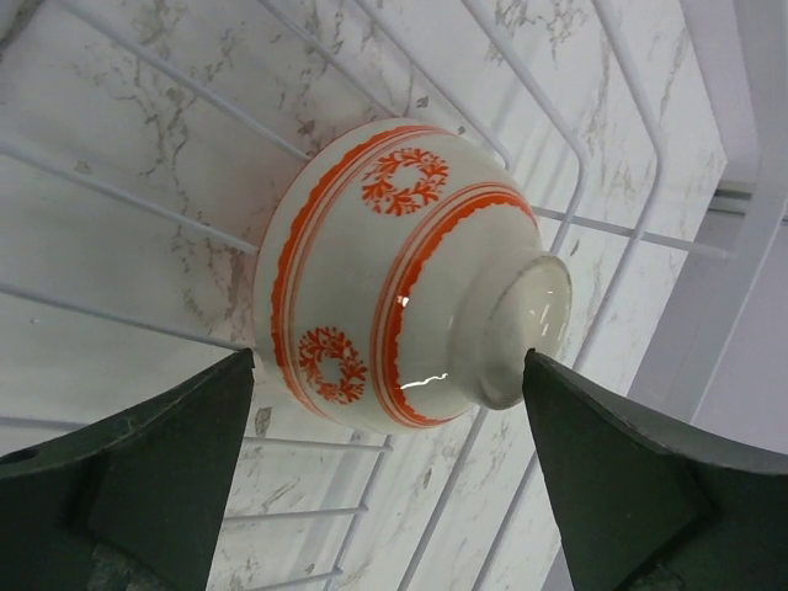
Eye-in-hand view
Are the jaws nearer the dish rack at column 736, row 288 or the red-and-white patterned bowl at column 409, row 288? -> The red-and-white patterned bowl.
